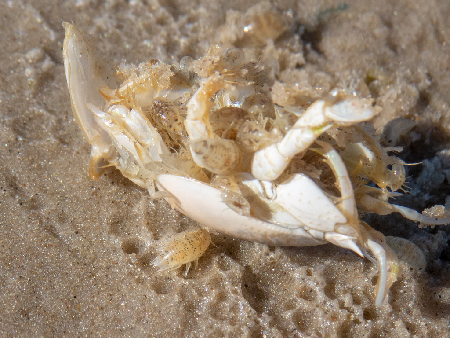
the curved shell piece at (224, 216) to the point at (16, 90) straight line (m)	0.044
distance camera to the crab shell debris at (238, 152) (m)	0.042
the curved shell piece at (224, 216) distance to camera (m)	0.043
distance from camera to the tiny white creature at (183, 250) (m)	0.047
range to the crab leg at (363, 229) (m)	0.044
viewer distance to the point at (132, 204) (m)	0.055
camera depth of the point at (188, 83) (m)	0.052
camera depth of the point at (16, 90) (m)	0.063
